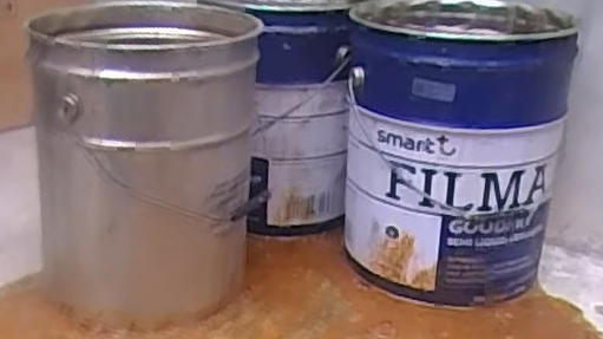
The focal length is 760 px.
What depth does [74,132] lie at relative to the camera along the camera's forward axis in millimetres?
818

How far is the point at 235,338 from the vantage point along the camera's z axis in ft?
3.074

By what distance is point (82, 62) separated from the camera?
2.626 feet

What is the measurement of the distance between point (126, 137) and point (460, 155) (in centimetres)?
38.9

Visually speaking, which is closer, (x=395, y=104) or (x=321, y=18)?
(x=395, y=104)

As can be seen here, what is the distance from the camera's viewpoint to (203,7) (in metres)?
1.041

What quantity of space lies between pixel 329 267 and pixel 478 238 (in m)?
0.225

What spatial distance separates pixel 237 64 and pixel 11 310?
1.425 ft

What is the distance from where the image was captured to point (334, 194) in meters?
1.152

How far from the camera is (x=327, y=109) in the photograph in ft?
3.551

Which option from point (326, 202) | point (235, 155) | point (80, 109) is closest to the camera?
point (80, 109)

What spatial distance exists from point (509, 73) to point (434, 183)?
0.156 meters

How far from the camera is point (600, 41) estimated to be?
3.299 ft

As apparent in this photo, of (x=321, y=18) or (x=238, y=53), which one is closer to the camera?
(x=238, y=53)

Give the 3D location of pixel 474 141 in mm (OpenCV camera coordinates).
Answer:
(198, -33, 904)

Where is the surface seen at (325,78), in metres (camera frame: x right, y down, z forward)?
(0.033, -0.130, 1.097)

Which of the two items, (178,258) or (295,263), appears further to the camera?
(295,263)

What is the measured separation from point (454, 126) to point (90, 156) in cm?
41.6

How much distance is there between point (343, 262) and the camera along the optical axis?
1.099 m

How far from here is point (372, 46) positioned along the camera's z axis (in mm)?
998

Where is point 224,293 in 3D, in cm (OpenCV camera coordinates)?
(-10.3, 16.6, 102.1)

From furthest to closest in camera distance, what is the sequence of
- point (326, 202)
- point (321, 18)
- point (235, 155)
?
point (326, 202) > point (321, 18) > point (235, 155)

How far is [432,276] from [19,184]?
26.48 inches
